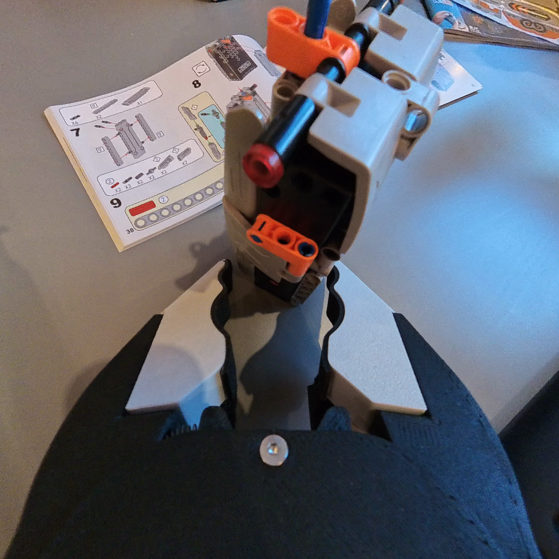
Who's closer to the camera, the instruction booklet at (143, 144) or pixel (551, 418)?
Pixel (551, 418)
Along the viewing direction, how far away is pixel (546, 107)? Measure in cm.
~24.9 cm
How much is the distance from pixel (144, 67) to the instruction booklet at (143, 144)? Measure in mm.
~82 mm
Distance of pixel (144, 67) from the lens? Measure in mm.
~200 mm
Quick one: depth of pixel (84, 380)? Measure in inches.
~5.0 in
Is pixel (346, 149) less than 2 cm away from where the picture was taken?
No
